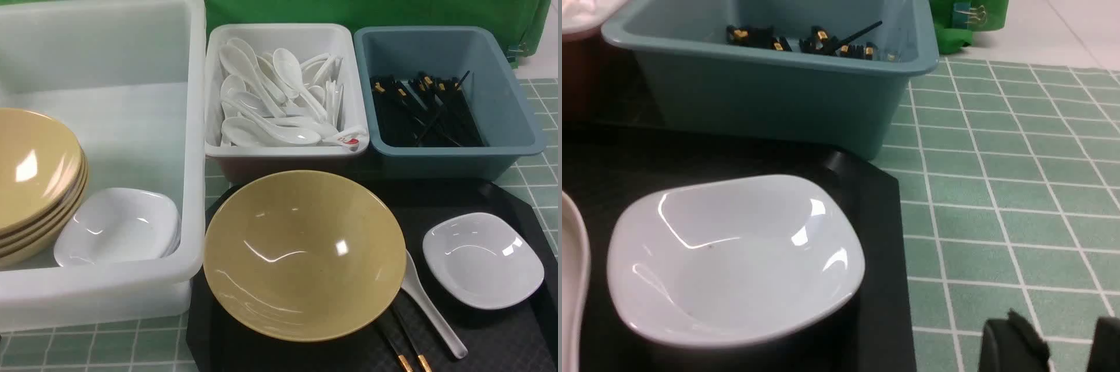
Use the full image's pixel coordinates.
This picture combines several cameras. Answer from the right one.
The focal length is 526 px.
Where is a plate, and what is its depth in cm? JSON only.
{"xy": [734, 261], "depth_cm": 31.3}
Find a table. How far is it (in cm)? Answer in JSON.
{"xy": [1031, 232], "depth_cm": 37.4}
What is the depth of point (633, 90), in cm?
48.3
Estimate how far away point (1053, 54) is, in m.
0.651
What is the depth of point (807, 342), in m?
0.280
